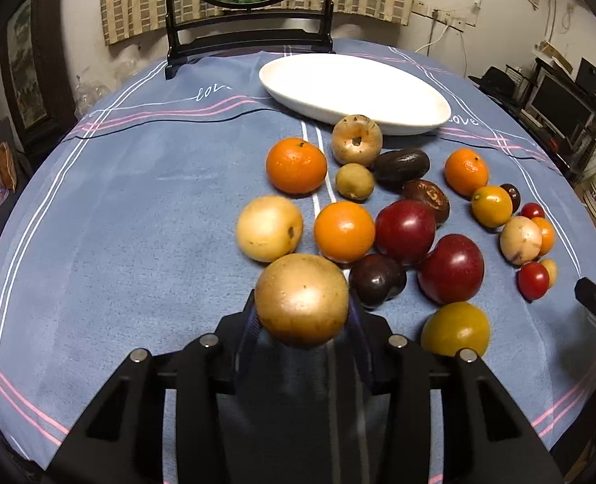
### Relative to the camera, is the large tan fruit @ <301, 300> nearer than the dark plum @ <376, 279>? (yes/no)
yes

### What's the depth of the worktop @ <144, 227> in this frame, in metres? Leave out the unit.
0.154

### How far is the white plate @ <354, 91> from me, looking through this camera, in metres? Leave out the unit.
0.290

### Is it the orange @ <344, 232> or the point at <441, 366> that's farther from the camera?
orange @ <344, 232>

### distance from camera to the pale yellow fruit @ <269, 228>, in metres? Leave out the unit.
0.126

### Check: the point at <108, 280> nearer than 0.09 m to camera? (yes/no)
no

